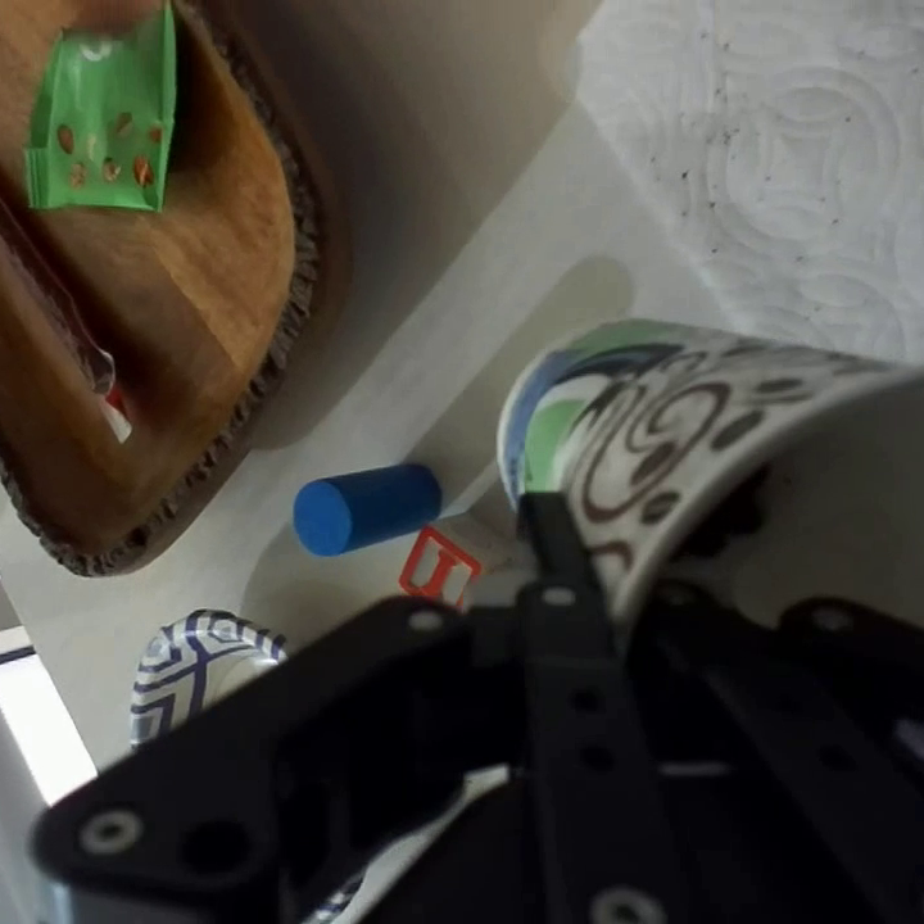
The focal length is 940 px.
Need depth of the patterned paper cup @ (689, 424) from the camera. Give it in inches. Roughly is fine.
5in
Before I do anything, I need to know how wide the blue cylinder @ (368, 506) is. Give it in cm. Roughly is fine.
3cm
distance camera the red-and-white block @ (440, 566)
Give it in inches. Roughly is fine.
14in
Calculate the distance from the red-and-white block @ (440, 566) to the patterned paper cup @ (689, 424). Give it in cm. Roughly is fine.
22cm
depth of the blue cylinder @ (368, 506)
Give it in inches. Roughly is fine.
14in
